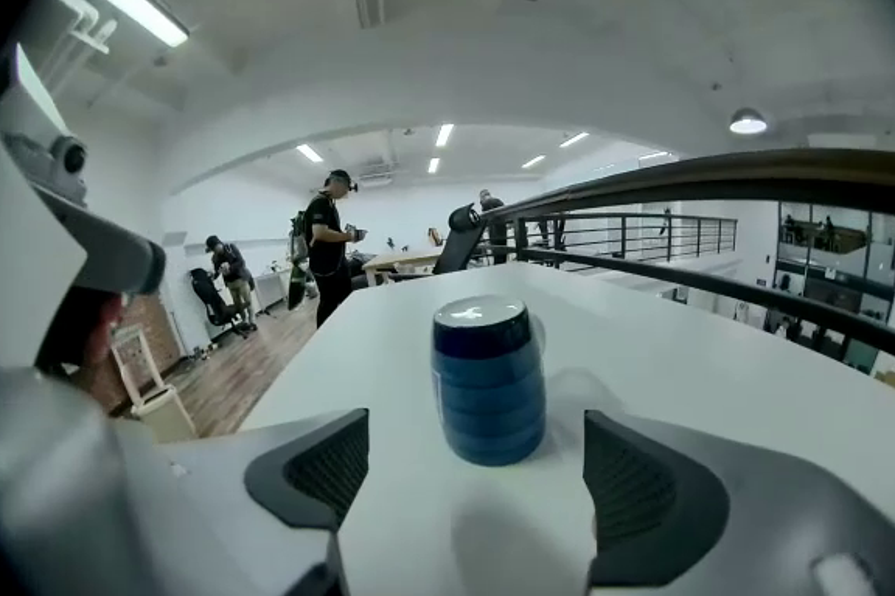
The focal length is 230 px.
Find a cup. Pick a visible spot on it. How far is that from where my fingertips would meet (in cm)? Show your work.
Where the fingertips would meet: pixel (460, 411), depth ≈ 10.7 cm
Cup: pixel (488, 379), depth ≈ 11.7 cm
Ahead = object depth - fingertip depth = 11.7 - 10.7 = 1.0 cm
Right of the fingertips ≈ 1.4 cm
Down from the fingertips ≈ -1.3 cm
Total distance = √(ahead² + right² + down²) = √(1.0² + 1.4² + (-1.3)²) = 2.2 cm
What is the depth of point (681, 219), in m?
3.812
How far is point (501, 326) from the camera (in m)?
0.116
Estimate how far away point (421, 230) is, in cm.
602.1
